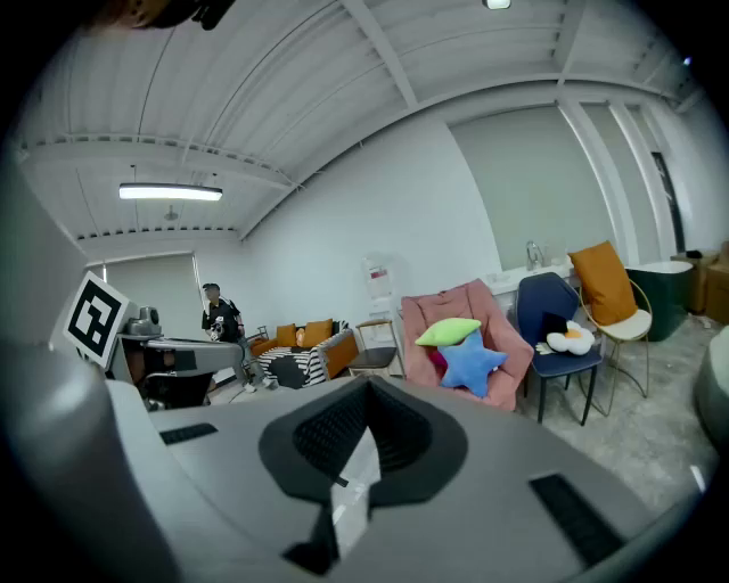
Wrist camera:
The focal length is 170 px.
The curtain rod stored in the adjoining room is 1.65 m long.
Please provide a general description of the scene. The photo shows a bright indoor room with white walls, a ribbed white ceiling and a row of assorted chairs, several of which hold colourful cushions. A person in dark clothing stands in the background near a sofa. A grey surface with black gripper parts occupies the foreground.
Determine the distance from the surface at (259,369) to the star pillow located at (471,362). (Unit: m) distance from the surface at (259,369) to the star pillow located at (471,362) is roughly 2.87 meters
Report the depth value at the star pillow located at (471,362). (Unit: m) The estimated depth of the star pillow located at (471,362) from the camera is 0.72 meters.
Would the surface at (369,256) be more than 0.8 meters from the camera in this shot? Yes
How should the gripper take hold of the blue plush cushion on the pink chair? It should close gently around one of the cushion's soft points and lift slowly, so that the neighbouring cushion is not dragged along.
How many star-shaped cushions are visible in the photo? There is one star-shaped cushion visible.
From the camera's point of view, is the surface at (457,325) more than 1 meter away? No
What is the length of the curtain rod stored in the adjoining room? The curtain rod stored in the adjoining room is 1.65 m long.
